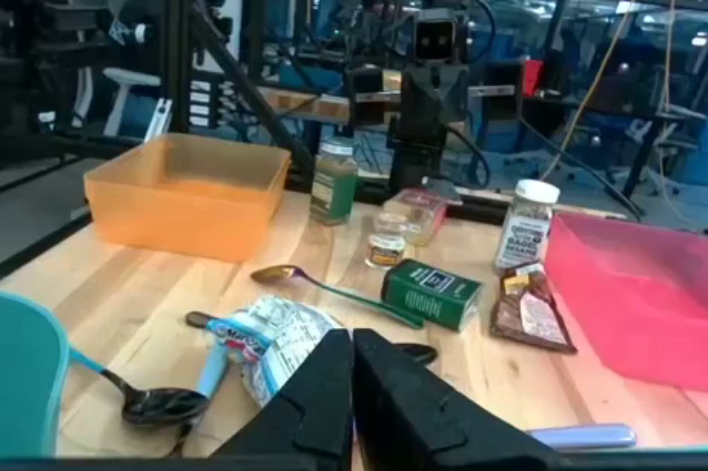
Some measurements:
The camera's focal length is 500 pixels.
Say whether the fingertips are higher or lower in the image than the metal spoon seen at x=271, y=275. lower
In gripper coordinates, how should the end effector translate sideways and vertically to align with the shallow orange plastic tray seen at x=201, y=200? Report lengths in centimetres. left by 12.5, down by 4.8
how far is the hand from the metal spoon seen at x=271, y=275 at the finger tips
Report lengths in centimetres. 39.0
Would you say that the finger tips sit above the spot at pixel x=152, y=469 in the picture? yes
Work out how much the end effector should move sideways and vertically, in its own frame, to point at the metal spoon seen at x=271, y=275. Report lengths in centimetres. left by 5.6, down by 11.7
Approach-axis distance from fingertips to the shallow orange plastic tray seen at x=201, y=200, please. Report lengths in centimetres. 39.6
